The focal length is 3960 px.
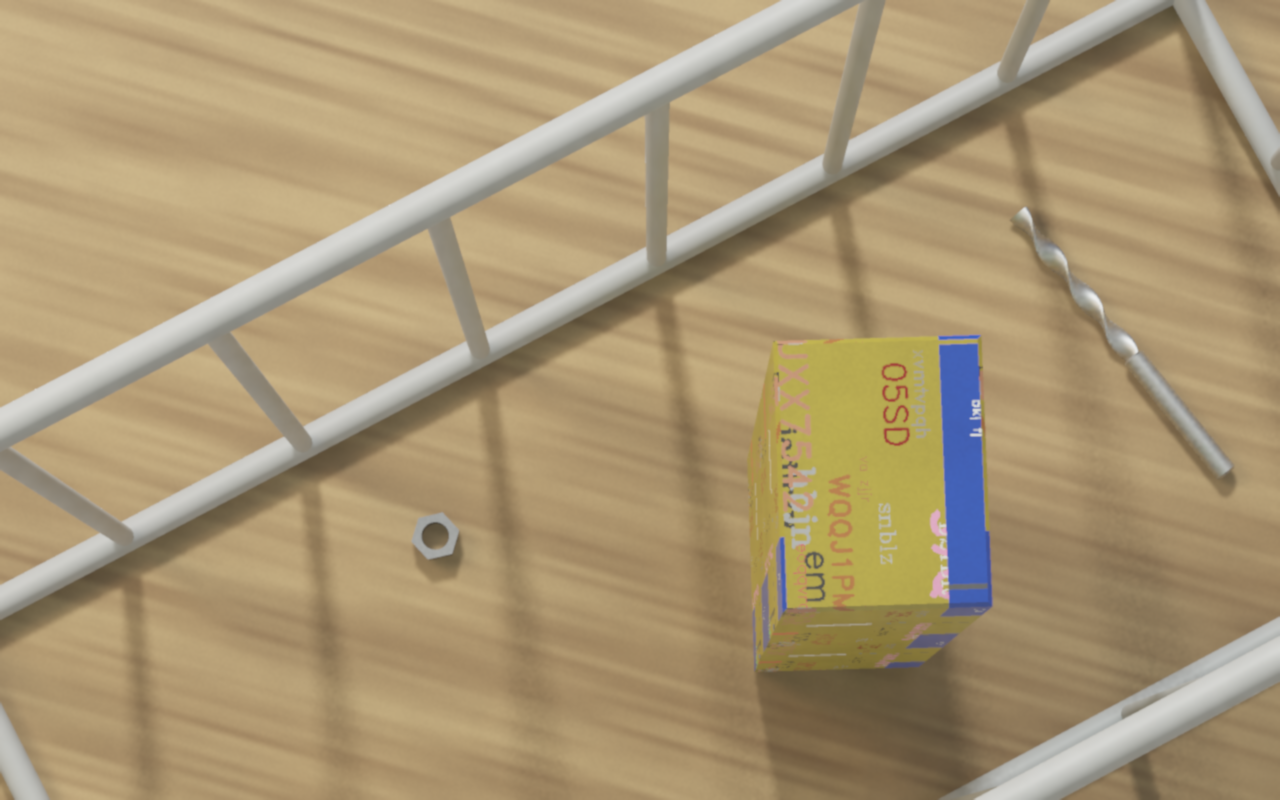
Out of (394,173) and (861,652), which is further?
(394,173)

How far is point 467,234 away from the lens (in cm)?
90.8

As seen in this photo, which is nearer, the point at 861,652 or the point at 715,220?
the point at 861,652

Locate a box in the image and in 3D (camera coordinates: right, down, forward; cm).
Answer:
[868,502], at (4.0, 1.8, 70.1)

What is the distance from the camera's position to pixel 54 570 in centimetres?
89.1

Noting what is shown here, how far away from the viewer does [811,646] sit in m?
0.803

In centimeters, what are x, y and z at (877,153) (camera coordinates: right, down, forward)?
(5.4, -5.6, 90.3)

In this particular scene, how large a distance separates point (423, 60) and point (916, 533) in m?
0.256

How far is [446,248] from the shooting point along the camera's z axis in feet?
2.430

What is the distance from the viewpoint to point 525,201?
2.981ft

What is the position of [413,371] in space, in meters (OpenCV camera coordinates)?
(-0.051, -0.006, 0.897)

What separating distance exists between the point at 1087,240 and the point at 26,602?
25.4 centimetres

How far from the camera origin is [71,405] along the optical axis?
0.699 metres

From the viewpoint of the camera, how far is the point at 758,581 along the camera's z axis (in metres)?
0.840

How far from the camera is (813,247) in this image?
907mm

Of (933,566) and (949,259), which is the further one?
(949,259)

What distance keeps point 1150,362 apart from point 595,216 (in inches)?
5.14

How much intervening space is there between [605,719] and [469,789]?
0.034 meters
